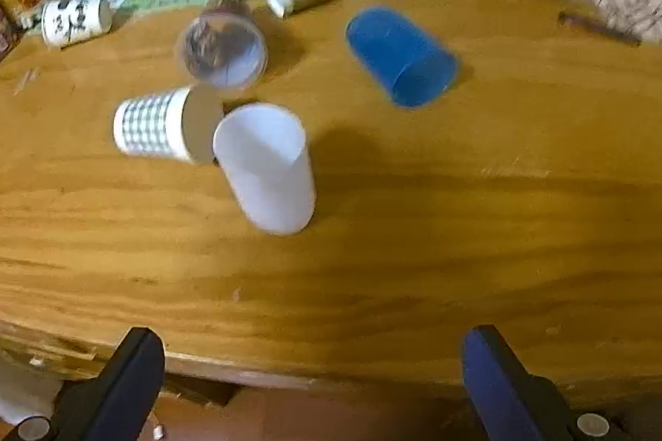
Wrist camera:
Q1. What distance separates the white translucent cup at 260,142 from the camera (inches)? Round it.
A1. 13 in.

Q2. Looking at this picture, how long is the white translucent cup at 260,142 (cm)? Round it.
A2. 10 cm.

